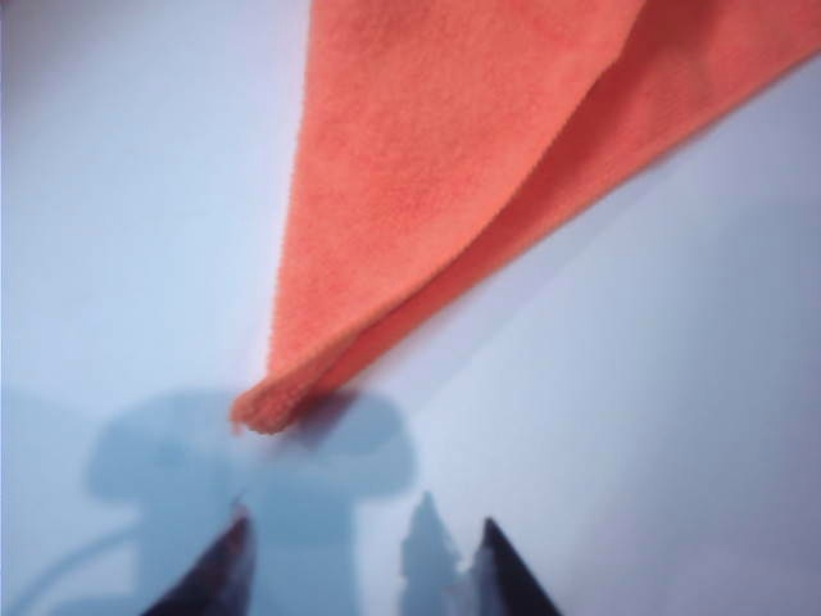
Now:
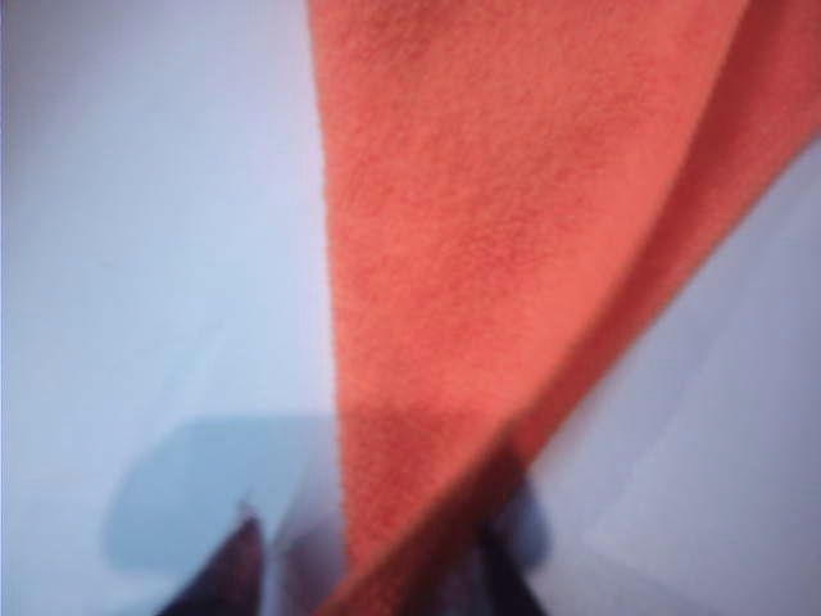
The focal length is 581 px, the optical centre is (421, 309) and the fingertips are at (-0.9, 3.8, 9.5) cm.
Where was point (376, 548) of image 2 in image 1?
[288, 364]
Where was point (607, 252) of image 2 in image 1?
[478, 216]
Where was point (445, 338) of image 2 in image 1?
[360, 250]
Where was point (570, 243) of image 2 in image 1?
[456, 205]
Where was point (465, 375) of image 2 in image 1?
[368, 276]
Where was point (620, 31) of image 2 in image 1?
[526, 67]
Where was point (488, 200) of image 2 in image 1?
[407, 165]
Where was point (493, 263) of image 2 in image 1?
[402, 208]
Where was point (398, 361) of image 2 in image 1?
[326, 258]
